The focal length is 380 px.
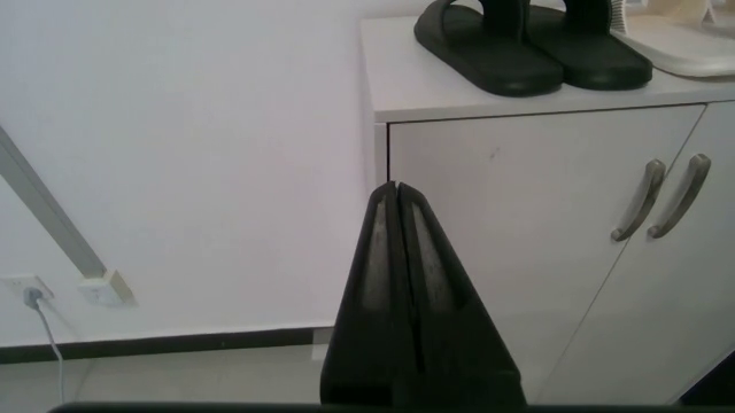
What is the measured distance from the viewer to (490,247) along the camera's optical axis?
329 millimetres

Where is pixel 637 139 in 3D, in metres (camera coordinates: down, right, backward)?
(-0.053, 0.204, -0.273)

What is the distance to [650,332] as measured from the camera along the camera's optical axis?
0.454 meters

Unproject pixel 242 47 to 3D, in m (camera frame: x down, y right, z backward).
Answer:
(-0.200, -0.147, -0.457)

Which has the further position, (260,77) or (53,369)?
(53,369)

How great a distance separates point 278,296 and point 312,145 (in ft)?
1.125

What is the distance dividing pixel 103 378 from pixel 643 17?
1069 mm

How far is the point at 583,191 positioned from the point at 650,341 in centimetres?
31.2

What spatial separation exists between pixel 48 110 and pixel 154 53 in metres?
0.171

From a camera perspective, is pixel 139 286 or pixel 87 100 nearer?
pixel 87 100

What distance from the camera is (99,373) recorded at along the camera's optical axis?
79.4 cm

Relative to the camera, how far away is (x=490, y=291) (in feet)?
1.224

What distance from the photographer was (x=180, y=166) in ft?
1.793

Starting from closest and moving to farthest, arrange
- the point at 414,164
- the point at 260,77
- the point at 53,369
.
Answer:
the point at 414,164 → the point at 260,77 → the point at 53,369

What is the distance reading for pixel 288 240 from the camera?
64.2 cm

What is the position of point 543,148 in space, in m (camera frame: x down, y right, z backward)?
(-0.045, 0.131, -0.269)

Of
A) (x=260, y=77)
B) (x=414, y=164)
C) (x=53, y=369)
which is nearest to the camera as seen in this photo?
(x=414, y=164)

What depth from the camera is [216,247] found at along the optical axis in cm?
64.2

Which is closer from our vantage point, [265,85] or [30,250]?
[265,85]

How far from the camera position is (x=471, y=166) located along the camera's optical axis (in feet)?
0.891

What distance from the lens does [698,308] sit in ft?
1.404

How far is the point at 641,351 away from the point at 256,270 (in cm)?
60.1

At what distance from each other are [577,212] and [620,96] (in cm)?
10.0
